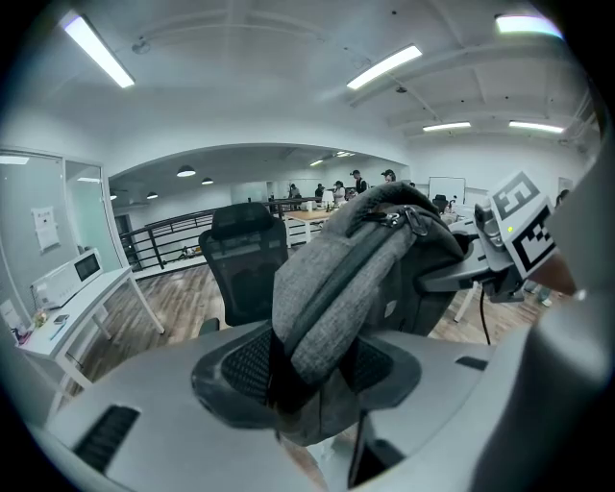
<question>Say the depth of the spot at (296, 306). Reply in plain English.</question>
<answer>Looks like 0.09 m.</answer>
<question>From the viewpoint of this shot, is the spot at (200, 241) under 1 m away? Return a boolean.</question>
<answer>True</answer>
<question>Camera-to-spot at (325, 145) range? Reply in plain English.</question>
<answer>It's roughly 2.79 m from the lens.</answer>
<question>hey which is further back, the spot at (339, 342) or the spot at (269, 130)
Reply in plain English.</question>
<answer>I think the spot at (269, 130).</answer>
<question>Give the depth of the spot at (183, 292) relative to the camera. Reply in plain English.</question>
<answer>I'd say 1.67 m.</answer>
